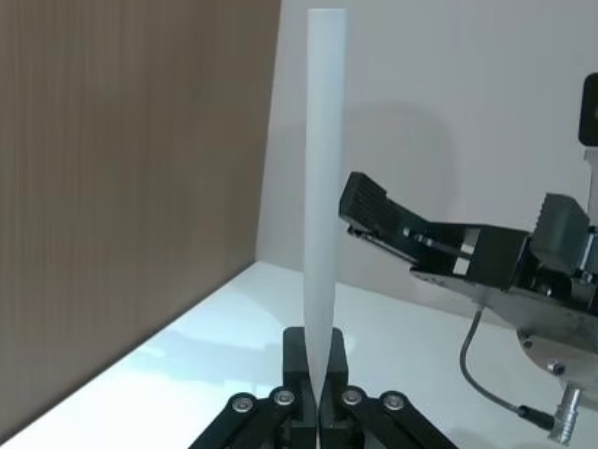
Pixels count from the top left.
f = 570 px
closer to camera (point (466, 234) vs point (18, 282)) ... point (466, 234)
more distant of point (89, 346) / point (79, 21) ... point (89, 346)
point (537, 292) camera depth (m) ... 0.221
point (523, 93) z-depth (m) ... 0.652
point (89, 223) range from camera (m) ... 0.483
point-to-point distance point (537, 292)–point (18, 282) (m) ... 0.363
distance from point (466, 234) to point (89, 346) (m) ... 0.404
